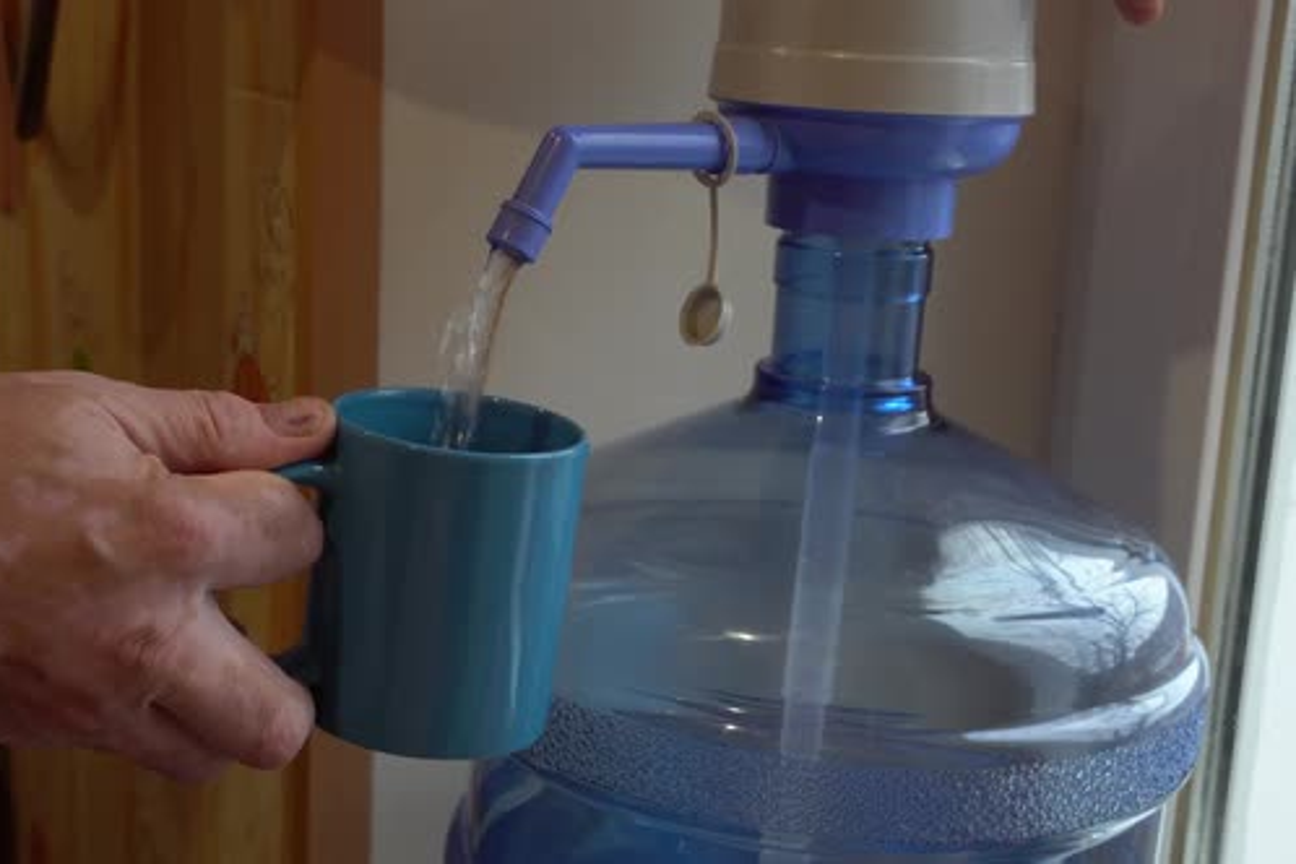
Query: How far should the jaws open to grab the blue ceramic mug located at [441, 576] (cm)? Roughly is fine.
Result: 7 cm
Query: Give me the longest visible dimension of the mug handle located at [303, 651]. Measure in cm. Roughly is fine.
Result: 7 cm
Query: the mug rim located at [448, 451] vs the blue ceramic mug located at [441, 576], which is bigger irl
Result: The blue ceramic mug
Query: Say the depth of the blue ceramic mug located at [441, 576]. Measure in cm. Roughly is fine.
Result: 73 cm
